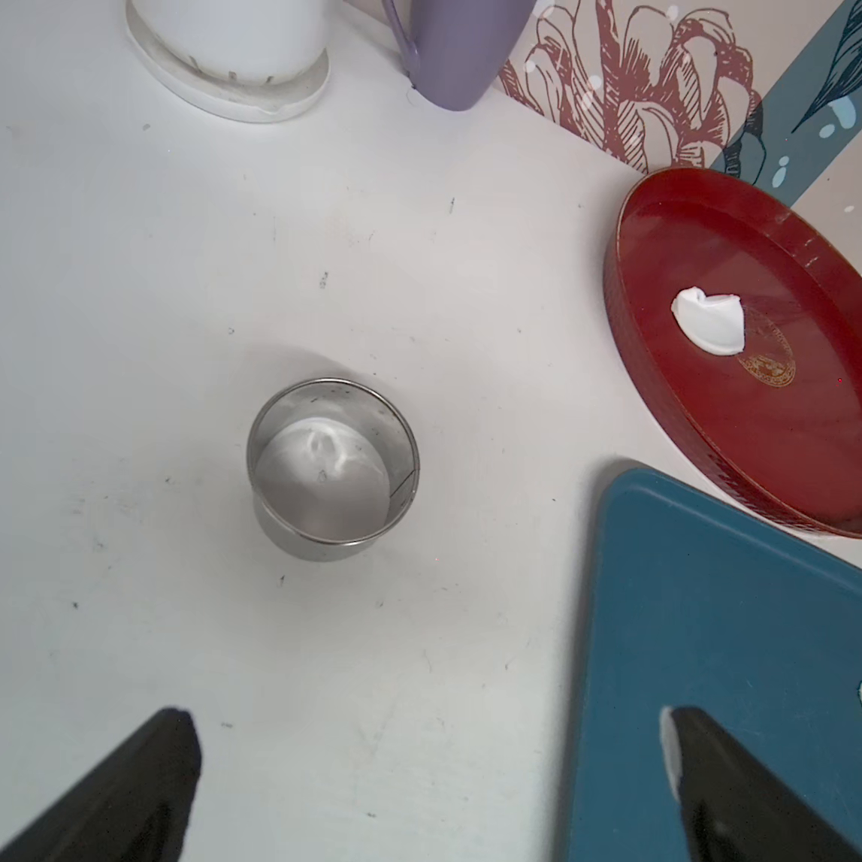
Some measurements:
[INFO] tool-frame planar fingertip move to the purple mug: Right 2 centimeters, up 16 centimeters
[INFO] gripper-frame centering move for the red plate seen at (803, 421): Right 28 centimeters, down 7 centimeters
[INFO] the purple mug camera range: 33 centimeters
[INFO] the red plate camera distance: 38 centimeters
